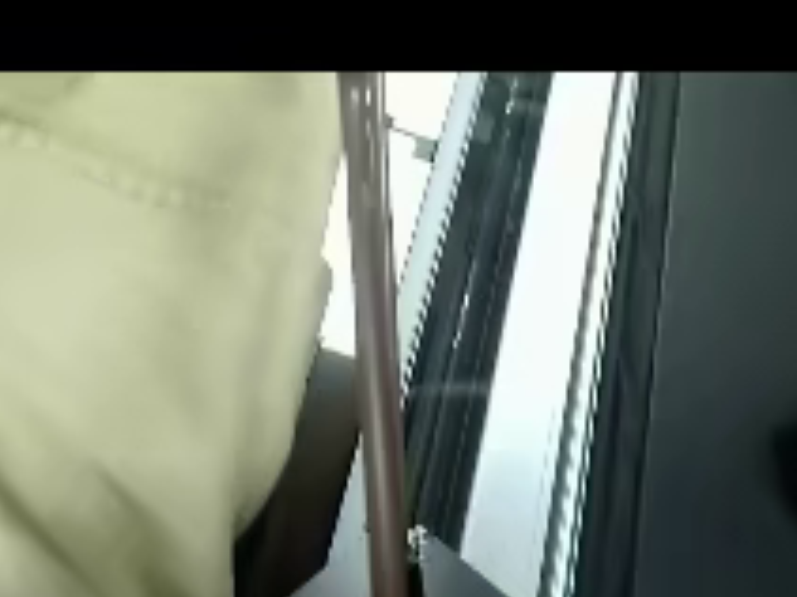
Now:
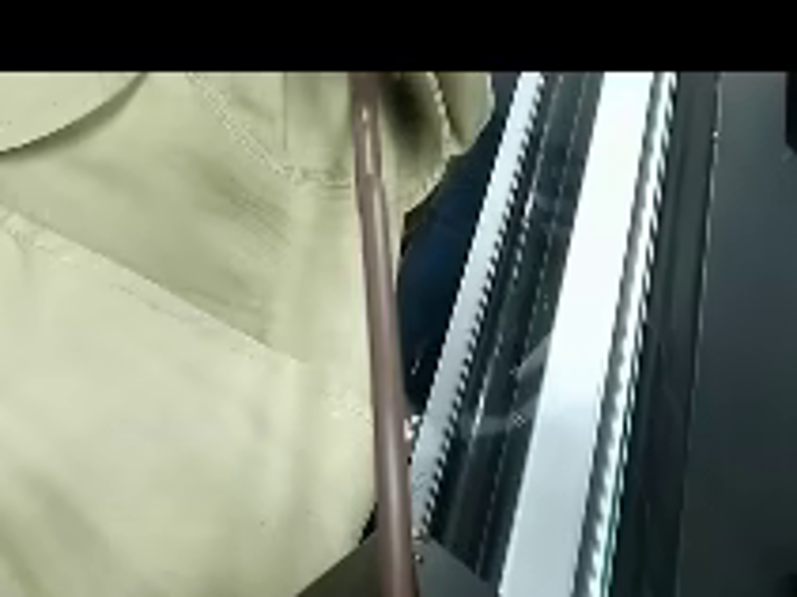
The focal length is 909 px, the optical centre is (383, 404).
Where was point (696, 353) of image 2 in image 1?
[670, 223]
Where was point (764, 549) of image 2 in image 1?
[745, 409]
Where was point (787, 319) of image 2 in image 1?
[767, 183]
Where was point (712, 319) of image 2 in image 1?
[686, 189]
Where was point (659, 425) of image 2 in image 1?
[633, 296]
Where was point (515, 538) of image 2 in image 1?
[488, 415]
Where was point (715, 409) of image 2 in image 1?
[691, 277]
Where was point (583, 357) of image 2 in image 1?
[554, 237]
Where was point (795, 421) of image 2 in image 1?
[776, 283]
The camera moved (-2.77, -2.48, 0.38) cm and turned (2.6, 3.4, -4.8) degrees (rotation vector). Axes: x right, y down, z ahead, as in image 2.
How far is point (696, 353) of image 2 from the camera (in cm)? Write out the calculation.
In image 1: (670, 223)
Lens distortion: small
Without the rotation = (670, 223) rotated by (-2.6, -3.4, 4.8) degrees = (622, 290)
Disparity in x = 622 - 696 = -74 px
Pixels from centre = 622 - 383 = 239 px
Depth = (focal length * move right - pixels from centre * move ahead) / disparity = (909 * (-2.77) - 239 * 0.38) / (-74) = (-2517.93 - 90.82) / (-74) = -2608.75 / (-74) = 35.3 cm
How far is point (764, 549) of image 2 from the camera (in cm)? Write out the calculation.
In image 1: (745, 409)
Lens distortion: small
Without the rotation = (745, 409) rotated by (-2.6, -3.4, 4.8) degrees = (681, 477)
Disparity in x = 681 - 764 = -83 px
Pixels from centre = 681 - 383 = 298 px
Depth = (focal length * move right - pixels from centre * move ahead) / disparity = (909 * (-2.77) - 298 * 0.38) / (-83) = (-2517.93 - 113.24) / (-83) = -2631.17 / (-83) = 31.7 cm
